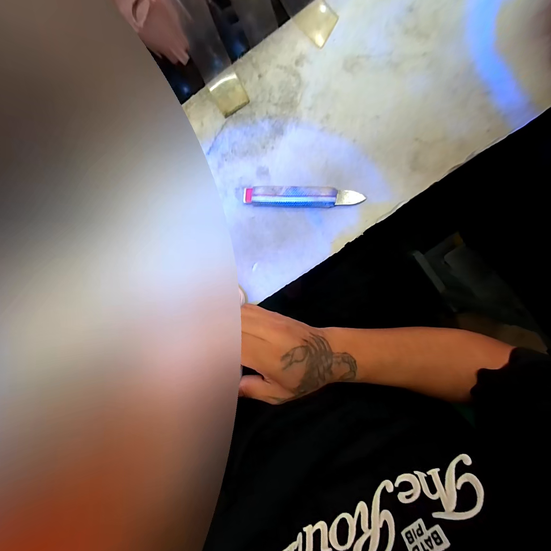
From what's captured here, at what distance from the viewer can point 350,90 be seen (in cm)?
36.1

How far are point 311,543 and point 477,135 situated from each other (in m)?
0.49

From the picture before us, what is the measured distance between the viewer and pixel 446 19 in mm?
343

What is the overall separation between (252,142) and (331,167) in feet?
0.38

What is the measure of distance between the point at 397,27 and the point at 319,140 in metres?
0.17

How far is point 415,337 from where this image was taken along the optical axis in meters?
0.31

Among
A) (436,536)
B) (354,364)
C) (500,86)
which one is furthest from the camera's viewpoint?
(500,86)

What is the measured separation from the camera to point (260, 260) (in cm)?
39.2

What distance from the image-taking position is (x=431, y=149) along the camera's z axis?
1.175 ft

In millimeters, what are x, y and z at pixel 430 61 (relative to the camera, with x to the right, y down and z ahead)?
(202, -279, 348)

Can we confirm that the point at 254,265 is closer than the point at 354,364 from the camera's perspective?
No

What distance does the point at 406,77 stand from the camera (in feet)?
1.16

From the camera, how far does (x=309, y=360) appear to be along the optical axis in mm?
262

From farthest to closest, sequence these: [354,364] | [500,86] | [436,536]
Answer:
1. [500,86]
2. [354,364]
3. [436,536]

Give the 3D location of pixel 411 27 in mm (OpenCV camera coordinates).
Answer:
(177, -322, 346)

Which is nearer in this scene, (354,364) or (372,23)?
(354,364)

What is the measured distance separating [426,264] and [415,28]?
816mm

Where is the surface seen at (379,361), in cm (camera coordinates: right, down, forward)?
(11.2, 9.2, 28.8)

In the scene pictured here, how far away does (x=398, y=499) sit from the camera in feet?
0.69

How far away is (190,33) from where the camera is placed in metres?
0.39

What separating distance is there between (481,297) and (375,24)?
2.700ft

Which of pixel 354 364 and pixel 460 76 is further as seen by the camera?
pixel 460 76

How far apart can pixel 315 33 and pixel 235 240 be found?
0.30m
